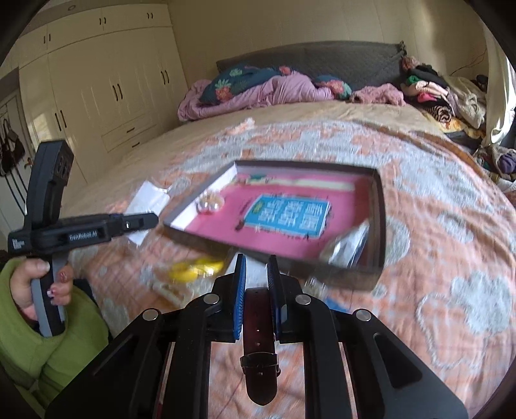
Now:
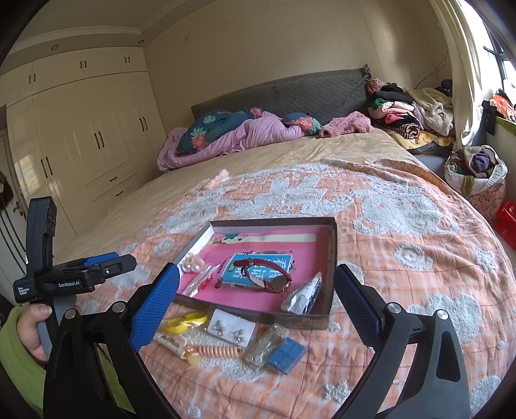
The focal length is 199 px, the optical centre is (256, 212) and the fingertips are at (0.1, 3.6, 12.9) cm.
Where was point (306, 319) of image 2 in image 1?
[352, 274]
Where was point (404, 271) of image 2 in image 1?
[448, 238]
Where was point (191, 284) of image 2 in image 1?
[207, 224]
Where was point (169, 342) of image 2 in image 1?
[171, 294]
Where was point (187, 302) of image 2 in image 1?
[199, 246]
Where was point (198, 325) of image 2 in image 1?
[211, 273]
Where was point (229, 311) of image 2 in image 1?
[253, 256]
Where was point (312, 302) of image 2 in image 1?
[358, 253]
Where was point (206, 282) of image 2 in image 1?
[225, 223]
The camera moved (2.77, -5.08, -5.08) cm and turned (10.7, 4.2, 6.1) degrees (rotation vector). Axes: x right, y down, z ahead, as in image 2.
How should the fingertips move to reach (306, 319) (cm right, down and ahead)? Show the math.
Match in image 1: (352, 274)
Lens distortion: too large to triangulate
Estimated depth ≈ 21.4 cm
Right of the camera ≈ 6.2 cm
Down from the camera ≈ 13.3 cm
Offset = (right, down, depth) − fingertips = (6.2, 13.3, 21.4) − (0.1, 3.6, 12.9) = (6.1, 9.7, 8.5) cm
Between the fingers? no
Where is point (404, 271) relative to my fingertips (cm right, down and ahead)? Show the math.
Match in image 1: (448, 238)
Lens distortion: too large to triangulate
Estimated depth ≈ 24.1 cm
Right of the camera ≈ 23.6 cm
Down from the camera ≈ 9.4 cm
Offset = (right, down, depth) − fingertips = (23.6, 9.4, 24.1) − (0.1, 3.6, 12.9) = (23.5, 5.8, 11.2) cm
Between the fingers? no
